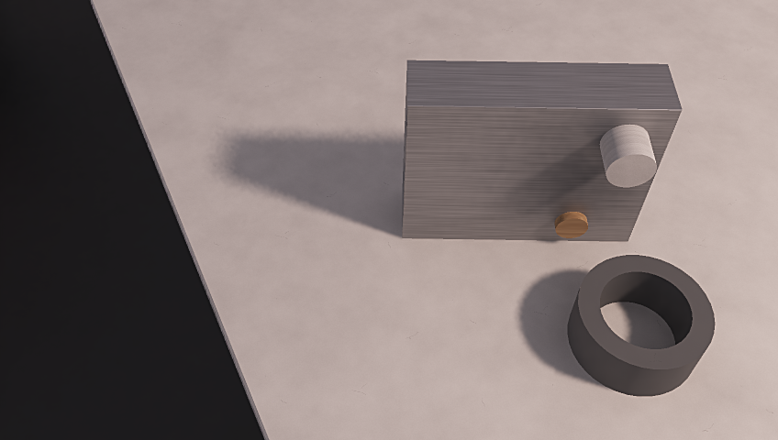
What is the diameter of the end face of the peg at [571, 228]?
~3 cm
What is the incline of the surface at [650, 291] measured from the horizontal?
~90°
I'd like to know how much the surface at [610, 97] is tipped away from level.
~0°
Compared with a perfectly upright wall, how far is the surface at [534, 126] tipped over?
~0°
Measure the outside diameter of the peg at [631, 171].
~4 cm
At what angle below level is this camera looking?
~51°
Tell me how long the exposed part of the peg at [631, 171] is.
~3 cm
